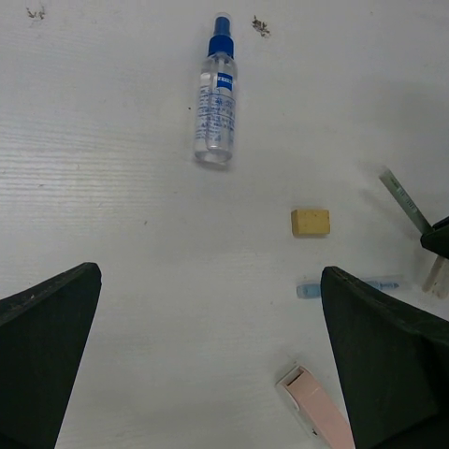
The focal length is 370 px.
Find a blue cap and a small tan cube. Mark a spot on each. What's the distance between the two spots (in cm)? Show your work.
Blue cap: pixel (222, 42), depth ~ 31.4 cm
Small tan cube: pixel (310, 222), depth ~ 32.5 cm
Difference in the image plane ~ 17.3 cm
Depth difference = 32.5 - 31.4 = 1.1 cm
Distance = sqrt(difference in the image plane**2 + depth difference**2) = sqrt(17.3**2 + 1.1**2) = 17.3 cm
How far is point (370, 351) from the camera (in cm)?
10.0
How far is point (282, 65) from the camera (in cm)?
35.5
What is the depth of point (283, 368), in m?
0.309
